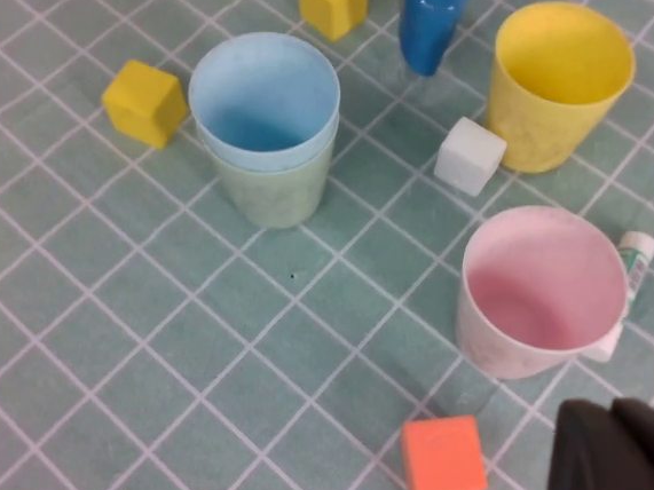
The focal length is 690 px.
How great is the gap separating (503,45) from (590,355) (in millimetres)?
195

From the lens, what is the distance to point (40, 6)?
532mm

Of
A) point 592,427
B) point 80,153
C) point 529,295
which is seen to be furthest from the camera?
point 80,153

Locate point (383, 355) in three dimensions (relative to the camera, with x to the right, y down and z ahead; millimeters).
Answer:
(34, 66, 413)

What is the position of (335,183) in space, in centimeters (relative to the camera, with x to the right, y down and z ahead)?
(0.5, -4.2, 46.8)

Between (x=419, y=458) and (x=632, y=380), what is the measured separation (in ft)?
0.491

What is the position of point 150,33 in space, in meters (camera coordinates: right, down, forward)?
(-0.132, -0.158, 0.523)

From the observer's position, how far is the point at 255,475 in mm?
382

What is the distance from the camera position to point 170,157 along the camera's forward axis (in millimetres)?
473

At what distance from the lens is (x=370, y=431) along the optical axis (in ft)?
1.290

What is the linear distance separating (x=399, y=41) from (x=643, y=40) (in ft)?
0.613

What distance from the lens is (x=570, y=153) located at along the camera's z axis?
0.485m

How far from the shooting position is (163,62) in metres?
0.512

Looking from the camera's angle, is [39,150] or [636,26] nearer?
[39,150]

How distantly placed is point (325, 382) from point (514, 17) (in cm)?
24.7

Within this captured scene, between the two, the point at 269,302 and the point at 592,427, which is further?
the point at 269,302

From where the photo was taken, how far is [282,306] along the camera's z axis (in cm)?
42.6

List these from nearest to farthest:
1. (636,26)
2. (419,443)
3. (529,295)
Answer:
1. (419,443)
2. (529,295)
3. (636,26)

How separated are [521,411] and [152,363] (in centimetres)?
21.7

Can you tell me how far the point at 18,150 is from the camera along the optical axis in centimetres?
47.4

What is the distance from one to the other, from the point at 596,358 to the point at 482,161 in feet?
0.450

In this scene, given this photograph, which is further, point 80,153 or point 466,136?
point 80,153

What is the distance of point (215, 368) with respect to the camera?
0.408 metres
